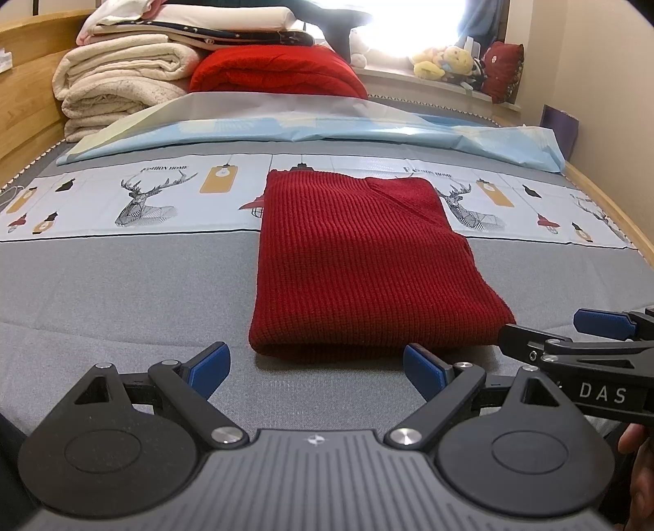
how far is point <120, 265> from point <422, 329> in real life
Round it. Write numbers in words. forty centimetres
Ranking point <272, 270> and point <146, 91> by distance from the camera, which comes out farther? point <146, 91>
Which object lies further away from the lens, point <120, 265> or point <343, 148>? point <343, 148>
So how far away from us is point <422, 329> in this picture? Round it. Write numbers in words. twenty-five centimetres
